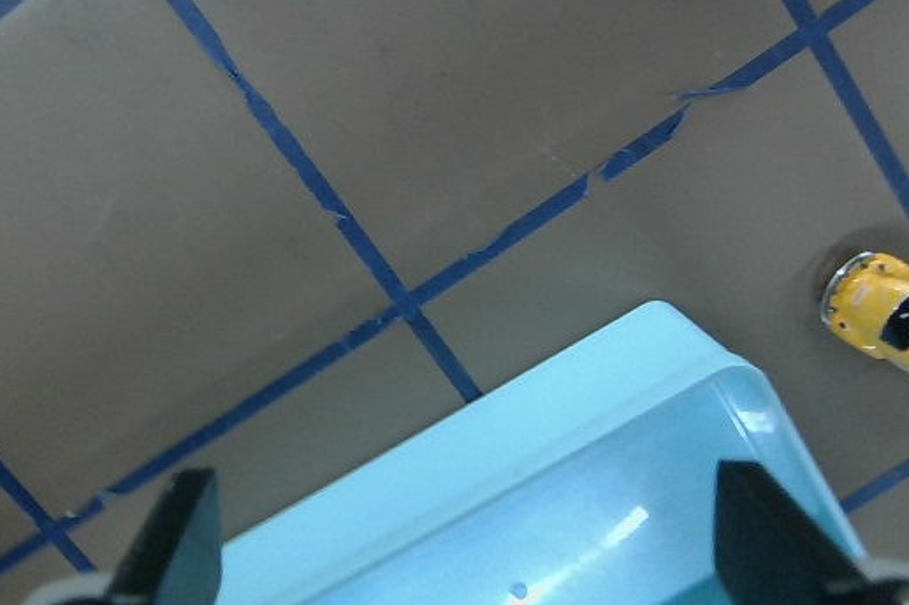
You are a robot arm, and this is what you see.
Prompt: The light blue bin @ x=556, y=496 is the destination. Which way should the yellow beetle car be pushed: left or right?
Response: left

Prompt: With respect to the yellow beetle car, does the light blue bin @ x=556, y=496 appear down or up in the frame?
Response: down

